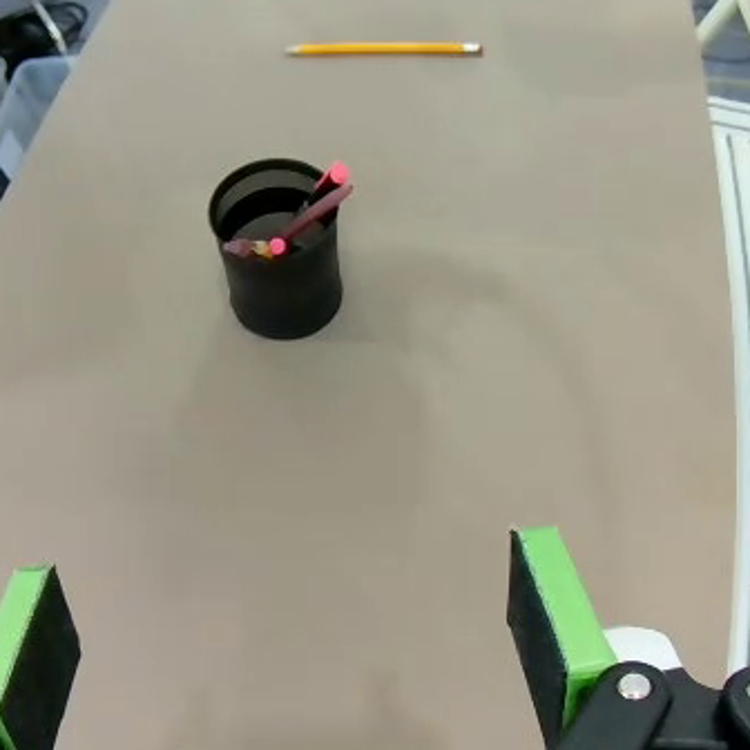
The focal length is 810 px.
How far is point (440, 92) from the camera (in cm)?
68.2
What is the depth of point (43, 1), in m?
2.292
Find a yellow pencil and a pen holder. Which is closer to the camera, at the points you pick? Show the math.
Yellow pencil: at (304, 47), depth ≈ 72.2 cm
Pen holder: at (284, 297), depth ≈ 52.9 cm
Comparison: 52.9 < 72.2
Answer: pen holder
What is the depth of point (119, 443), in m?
0.549
